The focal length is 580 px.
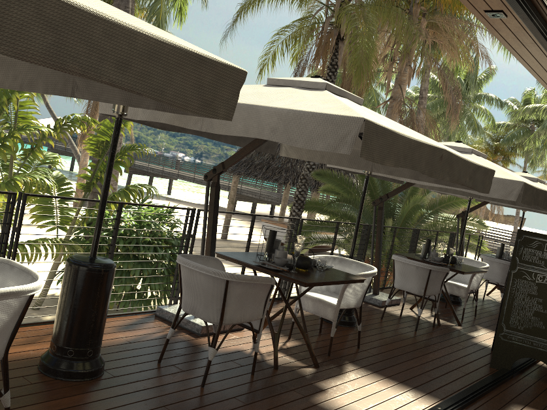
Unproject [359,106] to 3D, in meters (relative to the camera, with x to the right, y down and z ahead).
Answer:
(0.65, -0.74, 4.36)

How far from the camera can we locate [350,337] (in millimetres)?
5821

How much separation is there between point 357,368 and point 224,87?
3357 mm

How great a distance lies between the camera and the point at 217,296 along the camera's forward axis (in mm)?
3882

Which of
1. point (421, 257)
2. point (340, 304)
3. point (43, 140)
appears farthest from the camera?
point (43, 140)

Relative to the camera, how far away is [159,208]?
1144 centimetres

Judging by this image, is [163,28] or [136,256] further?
[163,28]

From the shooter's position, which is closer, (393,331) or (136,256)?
(393,331)

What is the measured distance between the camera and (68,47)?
1.69m

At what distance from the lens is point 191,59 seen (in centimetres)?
206

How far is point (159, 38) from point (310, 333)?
4242 millimetres

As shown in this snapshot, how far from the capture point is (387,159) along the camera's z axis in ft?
11.2

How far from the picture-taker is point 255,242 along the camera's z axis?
2723 centimetres

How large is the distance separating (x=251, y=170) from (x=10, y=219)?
1968cm

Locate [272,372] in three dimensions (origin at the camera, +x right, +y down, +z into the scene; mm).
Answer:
(-9, 1262, 4405)

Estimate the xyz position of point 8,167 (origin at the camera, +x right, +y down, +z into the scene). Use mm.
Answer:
(-4808, -685, 10571)

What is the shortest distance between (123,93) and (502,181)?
4405 mm

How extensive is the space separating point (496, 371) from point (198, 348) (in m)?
2.89

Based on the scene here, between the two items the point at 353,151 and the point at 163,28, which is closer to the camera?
the point at 353,151

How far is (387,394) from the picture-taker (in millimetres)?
4428

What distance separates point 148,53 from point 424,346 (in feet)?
16.4

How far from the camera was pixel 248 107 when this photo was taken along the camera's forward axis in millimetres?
3597

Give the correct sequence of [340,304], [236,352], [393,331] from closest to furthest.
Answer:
[236,352] → [340,304] → [393,331]
